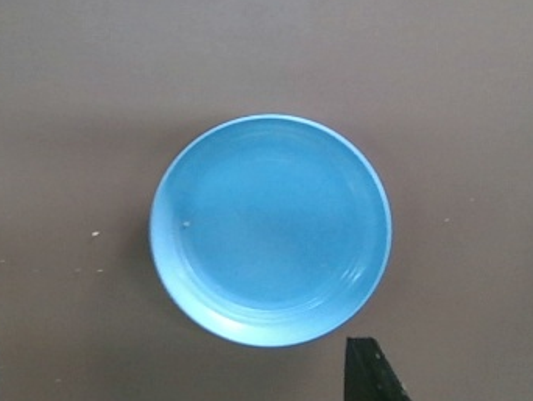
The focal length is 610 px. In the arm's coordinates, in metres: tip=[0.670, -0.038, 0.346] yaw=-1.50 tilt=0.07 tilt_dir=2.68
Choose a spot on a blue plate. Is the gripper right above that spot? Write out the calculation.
Blue plate: at (271, 214)
Spot straight below the gripper: (212, 137)
Error right in the image ~ 0.049 m
Error up in the image ~ -0.068 m
Image right, in the arm's axes = (cos(yaw), sin(yaw)) = (cos(-1.50), sin(-1.50)) = (0.071, -0.997)
Image up, in the arm's axes = (-sin(yaw), cos(yaw)) = (0.997, 0.071)
Move = error right * image right + error up * image up = 0.049 * (0.071, -0.997) + (-0.068) * (0.997, 0.071) = (-0.064, -0.054) m
Goal = tip + move = (0.670, -0.038) + (-0.064, -0.054) = (0.606, -0.092) m
Length of the move = sqrt((-0.064)**2 + (-0.054)**2) = 0.084 m
Lined up (within 0.02 m)? 0.084 >= 0.02, so no
